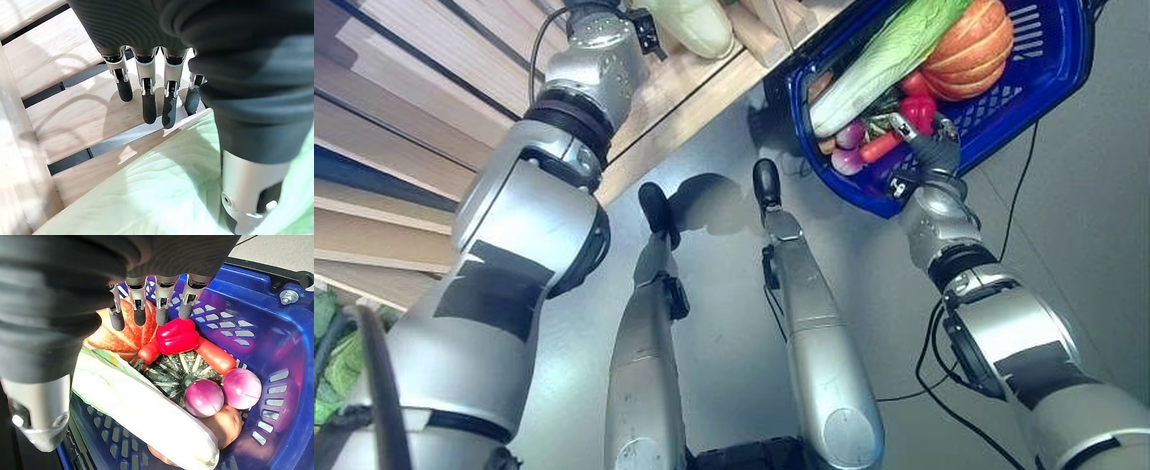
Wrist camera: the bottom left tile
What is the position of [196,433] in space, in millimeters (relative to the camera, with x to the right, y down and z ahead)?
(65, 103, 217)

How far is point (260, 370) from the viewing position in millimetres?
267

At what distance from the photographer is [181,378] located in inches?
14.13

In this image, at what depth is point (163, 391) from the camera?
34.8 cm

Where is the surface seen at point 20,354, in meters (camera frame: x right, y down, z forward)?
(-0.036, -0.002, 0.044)

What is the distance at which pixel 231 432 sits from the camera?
0.813 feet

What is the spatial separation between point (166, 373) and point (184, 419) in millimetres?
150

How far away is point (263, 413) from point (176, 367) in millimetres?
184

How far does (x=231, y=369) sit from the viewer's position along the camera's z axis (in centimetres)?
30.7

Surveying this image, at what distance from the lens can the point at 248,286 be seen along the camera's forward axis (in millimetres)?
181

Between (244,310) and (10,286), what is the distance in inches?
8.82

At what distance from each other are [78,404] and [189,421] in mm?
196

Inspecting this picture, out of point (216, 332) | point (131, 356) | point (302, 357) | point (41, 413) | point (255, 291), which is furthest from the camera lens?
point (131, 356)

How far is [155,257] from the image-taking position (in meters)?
0.07

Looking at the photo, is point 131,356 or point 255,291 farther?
point 131,356

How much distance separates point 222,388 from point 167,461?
0.16 meters

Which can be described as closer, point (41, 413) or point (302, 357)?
point (41, 413)

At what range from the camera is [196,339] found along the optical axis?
32.4 cm

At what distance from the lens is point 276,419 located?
0.566ft

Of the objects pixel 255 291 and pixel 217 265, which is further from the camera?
pixel 255 291

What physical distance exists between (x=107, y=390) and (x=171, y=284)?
0.17 meters

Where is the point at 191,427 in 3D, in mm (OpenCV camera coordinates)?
(59, 96, 220)

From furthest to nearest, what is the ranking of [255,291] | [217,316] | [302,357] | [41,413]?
1. [217,316]
2. [255,291]
3. [302,357]
4. [41,413]
